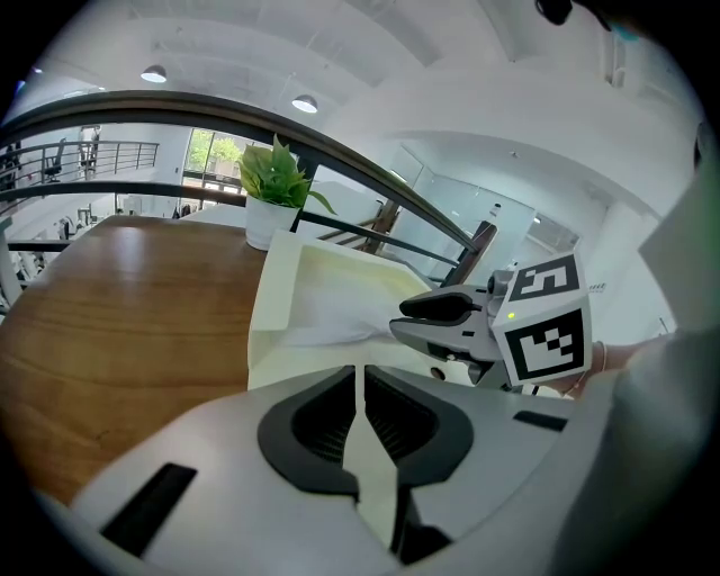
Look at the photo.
[request] Need to know the nearer one: the point at [372, 224] or the point at [361, 428].
[reply] point at [361, 428]
[request] Distance of the point at [372, 224] relative to the point at [503, 239]? Measure in centimetres. Roughly is fine.
[reply] 244
[request] Find the distance between the point at [484, 230] and the camera. Measure in centimetres. Roughly is fine.
[reply] 125
[request] How far does the camera sit from the point at [503, 239]? Measure in centimetres. Roughly is fine.
[reply] 251
[request] What's the camera's distance to the point at [270, 230]? Measure in centimetres. Roughly is fine.
[reply] 28
[request] I'd like the distance from the camera to the point at [360, 309]. Measure in centimetres. Roughly is fine.
[reply] 28
[request] I'd like the distance from the camera to the point at [227, 276]. Measure in centimetres. Roughly is fine.
[reply] 21
[request] How far apart, point to point, are the point at [270, 230] and the point at [361, 428]? Measure in centimetres. Roughly is fine.
[reply] 32
